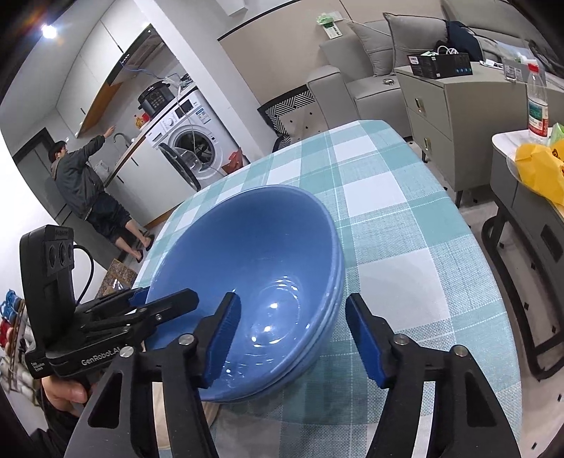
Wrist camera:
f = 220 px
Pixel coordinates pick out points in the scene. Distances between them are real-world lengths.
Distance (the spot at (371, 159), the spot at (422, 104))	51.5 centimetres.
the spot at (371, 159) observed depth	31.9 centimetres.
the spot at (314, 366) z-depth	16.7 centimetres.
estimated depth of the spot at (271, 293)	20.3 centimetres.
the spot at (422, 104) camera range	52.9 centimetres.
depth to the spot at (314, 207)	14.5 centimetres.
